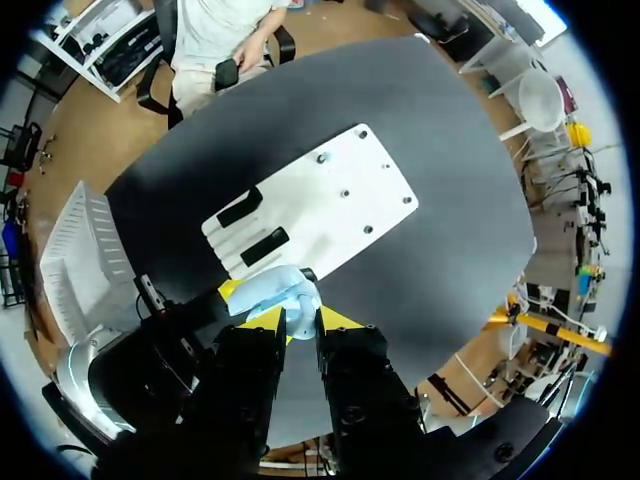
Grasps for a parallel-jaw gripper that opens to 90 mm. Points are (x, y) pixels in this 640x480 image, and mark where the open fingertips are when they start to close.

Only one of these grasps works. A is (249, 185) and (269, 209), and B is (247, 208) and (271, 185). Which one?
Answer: A

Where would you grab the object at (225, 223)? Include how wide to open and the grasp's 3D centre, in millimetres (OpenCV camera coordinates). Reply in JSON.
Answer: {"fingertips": [[234, 197], [251, 222]], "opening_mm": 43, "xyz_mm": [-90, -32, 280]}

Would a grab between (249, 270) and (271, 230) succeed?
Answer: No

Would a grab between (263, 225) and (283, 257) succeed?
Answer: Yes

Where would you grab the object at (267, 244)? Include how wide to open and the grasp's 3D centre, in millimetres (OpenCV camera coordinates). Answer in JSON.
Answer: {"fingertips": [[257, 233], [275, 259]], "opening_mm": 42, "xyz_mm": [-57, 18, 282]}

